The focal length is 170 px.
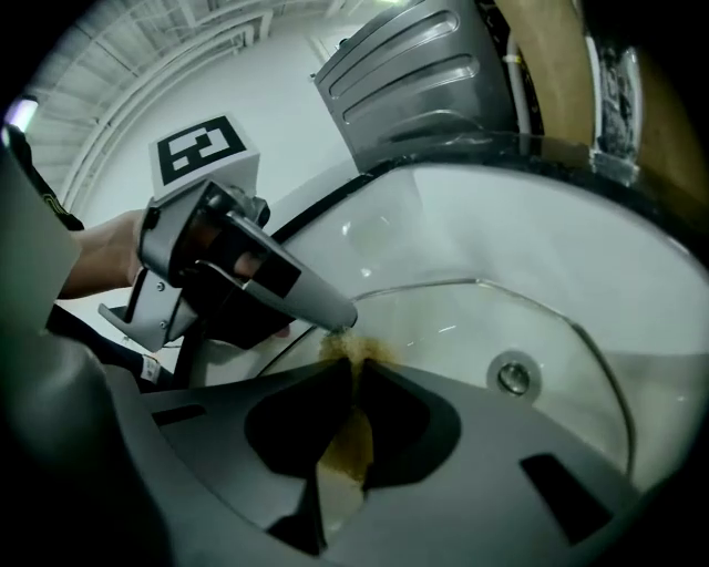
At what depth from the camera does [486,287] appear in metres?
0.178

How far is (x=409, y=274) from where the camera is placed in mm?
208

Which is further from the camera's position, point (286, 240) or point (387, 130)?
point (387, 130)

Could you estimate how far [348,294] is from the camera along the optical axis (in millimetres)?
200

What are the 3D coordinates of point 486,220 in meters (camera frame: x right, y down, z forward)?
(0.139, -0.064, 0.147)

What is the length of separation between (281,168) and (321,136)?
0.176 m

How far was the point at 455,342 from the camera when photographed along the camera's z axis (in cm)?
15.8

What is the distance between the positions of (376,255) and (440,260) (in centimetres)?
8.9

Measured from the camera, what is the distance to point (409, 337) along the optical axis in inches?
6.76

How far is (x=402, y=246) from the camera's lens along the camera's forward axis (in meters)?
0.211

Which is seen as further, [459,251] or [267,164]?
[267,164]

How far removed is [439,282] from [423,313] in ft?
0.162

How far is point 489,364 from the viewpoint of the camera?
13.6 cm

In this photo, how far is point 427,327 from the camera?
17.5cm

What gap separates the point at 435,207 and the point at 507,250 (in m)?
0.103

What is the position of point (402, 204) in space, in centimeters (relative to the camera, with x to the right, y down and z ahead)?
(6.1, -10.2, 20.7)

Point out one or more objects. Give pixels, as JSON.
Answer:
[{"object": "glass", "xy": [499, 322]}]

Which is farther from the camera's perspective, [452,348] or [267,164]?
[267,164]
